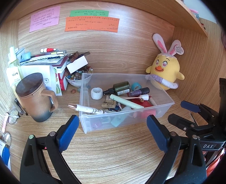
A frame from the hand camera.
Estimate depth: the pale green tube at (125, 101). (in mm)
around 248 millimetres
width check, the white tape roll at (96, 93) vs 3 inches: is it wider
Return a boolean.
false
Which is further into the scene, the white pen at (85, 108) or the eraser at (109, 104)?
the eraser
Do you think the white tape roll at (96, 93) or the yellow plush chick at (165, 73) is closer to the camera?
the white tape roll
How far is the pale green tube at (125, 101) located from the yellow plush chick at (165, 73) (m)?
around 0.226 metres
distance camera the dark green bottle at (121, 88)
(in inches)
around 11.5 inches
